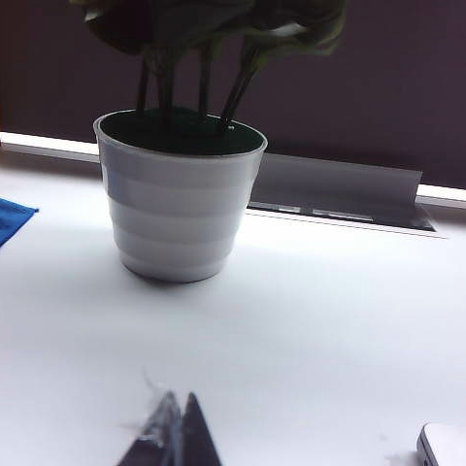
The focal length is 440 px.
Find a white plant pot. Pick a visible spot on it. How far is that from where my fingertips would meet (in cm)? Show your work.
Where the fingertips would meet: at (178, 410), depth ≈ 9.5 cm
White plant pot: at (178, 206), depth ≈ 36.6 cm
Forward = object depth - fingertip depth = 36.6 - 9.5 = 27.1 cm
Right of the fingertips ≈ -2.7 cm
Down from the fingertips ≈ -6.1 cm
Distance = √(forward² + right² + down²) = √(27.1² + (-2.7)² + (-6.1)²) = 27.9 cm
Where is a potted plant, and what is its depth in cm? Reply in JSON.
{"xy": [180, 167], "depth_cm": 34.5}
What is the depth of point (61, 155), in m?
0.697
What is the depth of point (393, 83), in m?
0.641
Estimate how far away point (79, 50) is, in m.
0.643
